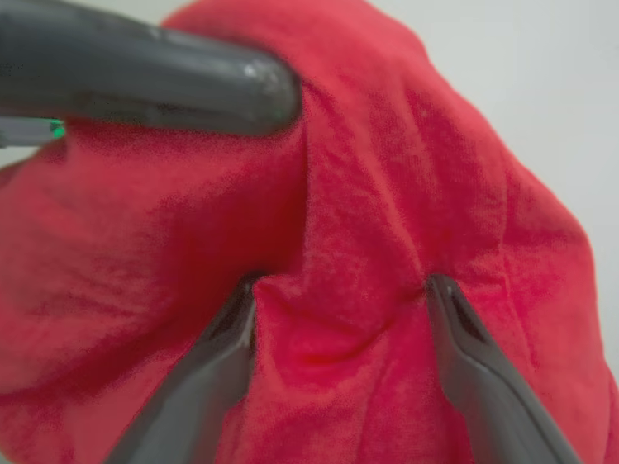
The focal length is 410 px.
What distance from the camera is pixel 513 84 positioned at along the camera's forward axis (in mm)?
477

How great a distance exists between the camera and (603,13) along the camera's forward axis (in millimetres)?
414

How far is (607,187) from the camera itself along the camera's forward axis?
1.419ft

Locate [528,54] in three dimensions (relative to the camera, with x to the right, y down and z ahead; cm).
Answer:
(25.9, -21.3, 46.4)

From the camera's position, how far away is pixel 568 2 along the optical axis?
1.421ft

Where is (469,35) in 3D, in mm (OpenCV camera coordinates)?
(197, -245, 495)

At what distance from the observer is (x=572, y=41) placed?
0.436 metres

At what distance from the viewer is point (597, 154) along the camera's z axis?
435mm

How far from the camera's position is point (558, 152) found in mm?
460

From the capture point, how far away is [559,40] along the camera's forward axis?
44.3cm

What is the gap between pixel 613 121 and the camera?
421 mm
